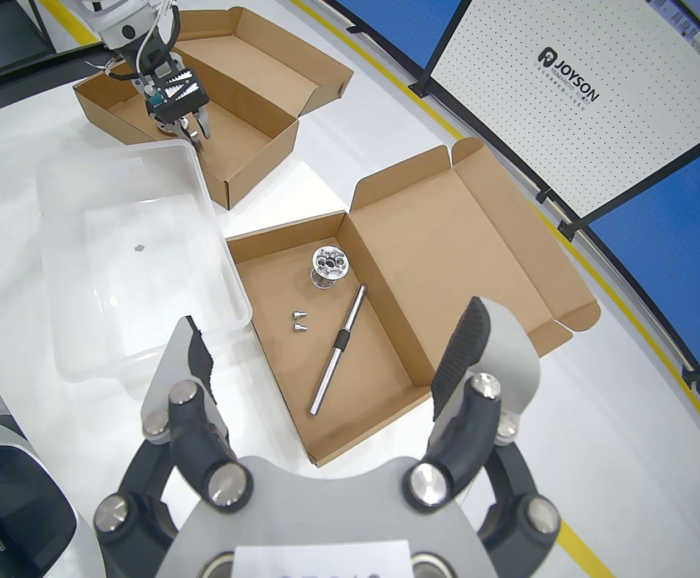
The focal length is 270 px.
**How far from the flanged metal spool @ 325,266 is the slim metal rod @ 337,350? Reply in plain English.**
Straight line: 5.0 inches.

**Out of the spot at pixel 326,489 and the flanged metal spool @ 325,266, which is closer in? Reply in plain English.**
The spot at pixel 326,489 sits closer.

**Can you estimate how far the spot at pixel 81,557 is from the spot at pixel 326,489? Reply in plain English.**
That's roughly 16.4 inches.

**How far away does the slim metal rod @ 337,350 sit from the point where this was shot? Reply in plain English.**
The camera is 16.0 inches from the slim metal rod @ 337,350.

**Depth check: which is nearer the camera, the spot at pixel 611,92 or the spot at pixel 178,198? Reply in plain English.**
The spot at pixel 178,198 is closest.

